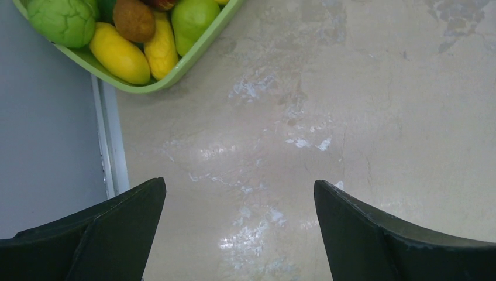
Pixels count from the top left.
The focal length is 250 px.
Range to the lime-green tray located at (x=81, y=55)? Answer in cm. No need to be exact. Number only. 34
left or right for the brown fuzzy oval fruit located at (x=133, y=14) left
For alignment with the lime-green tray located at (x=81, y=55), is a rightward move of the end effector required? (Y/N) N
